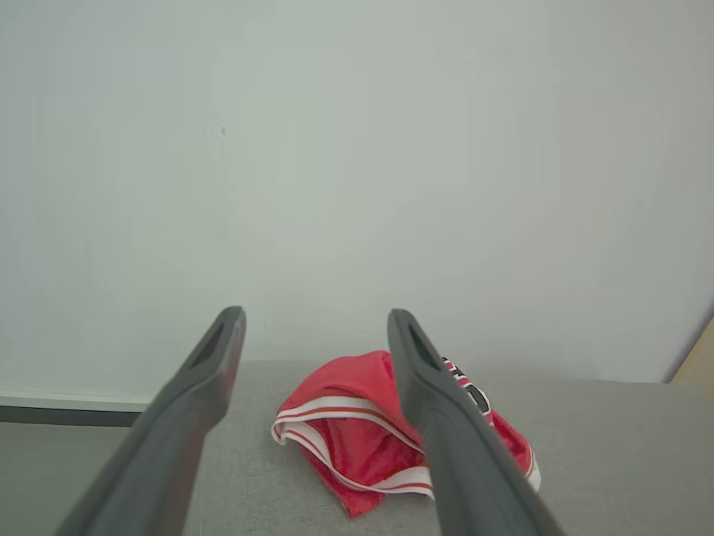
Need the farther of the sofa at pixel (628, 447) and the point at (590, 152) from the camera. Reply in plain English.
Between the sofa at pixel (628, 447) and the point at (590, 152), the object deeper in the scene is the point at (590, 152).
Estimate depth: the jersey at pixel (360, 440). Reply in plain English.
The jersey at pixel (360, 440) has a depth from the camera of 27.4 cm.
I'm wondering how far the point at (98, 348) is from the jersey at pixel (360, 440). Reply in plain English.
As the crow flies, the jersey at pixel (360, 440) to the point at (98, 348) is 57.5 cm.
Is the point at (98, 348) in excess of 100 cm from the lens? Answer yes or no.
No.
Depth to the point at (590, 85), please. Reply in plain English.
The point at (590, 85) appears at a camera distance of 70.8 cm.
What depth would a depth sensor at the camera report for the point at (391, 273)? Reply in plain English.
The point at (391, 273) has a depth from the camera of 73.0 cm.
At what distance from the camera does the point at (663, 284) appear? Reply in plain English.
The camera is separated from the point at (663, 284) by 96.6 cm.
